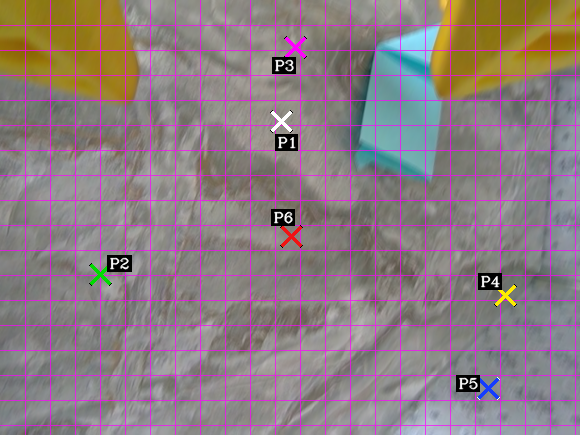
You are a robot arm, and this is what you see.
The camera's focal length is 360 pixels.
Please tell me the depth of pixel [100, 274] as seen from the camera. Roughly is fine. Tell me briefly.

Depth: 20 centimeters.

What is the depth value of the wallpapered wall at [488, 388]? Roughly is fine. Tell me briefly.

51 centimeters from the camera.

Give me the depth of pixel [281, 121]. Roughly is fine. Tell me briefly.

Somewhere near 27 centimeters.

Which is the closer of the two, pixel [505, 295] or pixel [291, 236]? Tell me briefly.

Pixel [291, 236], I think.

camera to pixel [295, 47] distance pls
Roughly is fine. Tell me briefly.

About 27 centimeters from the camera.

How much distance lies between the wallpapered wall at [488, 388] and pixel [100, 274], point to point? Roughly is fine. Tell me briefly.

The distance is about 55 centimeters.

